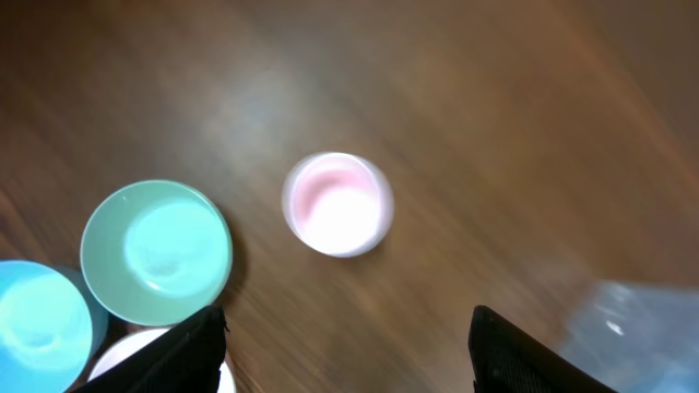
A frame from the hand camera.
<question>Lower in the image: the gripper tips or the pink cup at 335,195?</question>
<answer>the gripper tips</answer>
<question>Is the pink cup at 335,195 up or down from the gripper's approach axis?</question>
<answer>down</answer>
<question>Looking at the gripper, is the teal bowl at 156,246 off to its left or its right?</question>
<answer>left</answer>
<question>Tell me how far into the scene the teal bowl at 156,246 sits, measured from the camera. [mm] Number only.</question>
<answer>330</answer>
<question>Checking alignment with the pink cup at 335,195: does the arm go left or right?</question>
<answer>left</answer>
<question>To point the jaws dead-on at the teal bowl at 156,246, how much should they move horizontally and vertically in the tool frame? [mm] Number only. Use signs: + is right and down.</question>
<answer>[-181, 114]</answer>
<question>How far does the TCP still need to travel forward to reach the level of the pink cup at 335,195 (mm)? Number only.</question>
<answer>243</answer>
